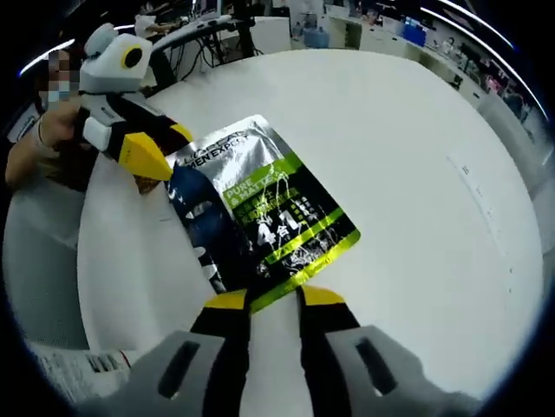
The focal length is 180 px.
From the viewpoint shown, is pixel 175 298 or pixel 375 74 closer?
pixel 175 298

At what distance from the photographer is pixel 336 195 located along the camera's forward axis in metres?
0.151

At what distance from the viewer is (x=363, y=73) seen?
0.893 ft

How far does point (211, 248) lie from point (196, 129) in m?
0.170

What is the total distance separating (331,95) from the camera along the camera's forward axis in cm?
22.4

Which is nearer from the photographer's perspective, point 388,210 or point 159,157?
point 159,157

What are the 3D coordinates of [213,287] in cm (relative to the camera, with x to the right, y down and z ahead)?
(-4.6, 6.0, 12.1)

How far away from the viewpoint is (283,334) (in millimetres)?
107

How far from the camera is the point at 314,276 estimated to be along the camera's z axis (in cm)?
12.3

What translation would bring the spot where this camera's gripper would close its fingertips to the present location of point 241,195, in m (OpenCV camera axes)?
(-0.038, -0.065, 0.013)

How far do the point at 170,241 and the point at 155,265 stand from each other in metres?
0.028

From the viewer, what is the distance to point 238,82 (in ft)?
0.864

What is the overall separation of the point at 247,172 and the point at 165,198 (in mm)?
93

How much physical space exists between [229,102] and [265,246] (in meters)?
0.220

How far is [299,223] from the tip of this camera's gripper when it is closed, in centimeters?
4.4

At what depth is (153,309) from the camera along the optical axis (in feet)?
0.376

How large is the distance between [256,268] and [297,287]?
0.031 meters

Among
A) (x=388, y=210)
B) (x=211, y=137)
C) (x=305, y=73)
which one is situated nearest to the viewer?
(x=388, y=210)

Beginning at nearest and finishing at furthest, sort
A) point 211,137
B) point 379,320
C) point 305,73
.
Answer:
point 379,320 < point 211,137 < point 305,73

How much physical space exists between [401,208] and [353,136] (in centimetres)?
9.6

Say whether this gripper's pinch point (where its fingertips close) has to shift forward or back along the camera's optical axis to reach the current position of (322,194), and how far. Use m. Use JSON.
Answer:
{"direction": "forward", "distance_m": 0.021}

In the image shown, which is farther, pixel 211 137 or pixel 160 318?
pixel 211 137

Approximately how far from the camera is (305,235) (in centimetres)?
12.8

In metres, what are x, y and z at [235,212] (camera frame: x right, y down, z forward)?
(-0.030, 0.003, 0.134)

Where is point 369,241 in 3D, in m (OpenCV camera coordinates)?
(0.076, 0.027, 0.131)

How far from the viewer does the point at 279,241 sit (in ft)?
0.410

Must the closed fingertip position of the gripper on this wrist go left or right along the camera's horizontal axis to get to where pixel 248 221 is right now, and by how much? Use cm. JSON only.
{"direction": "left", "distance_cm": 3.1}
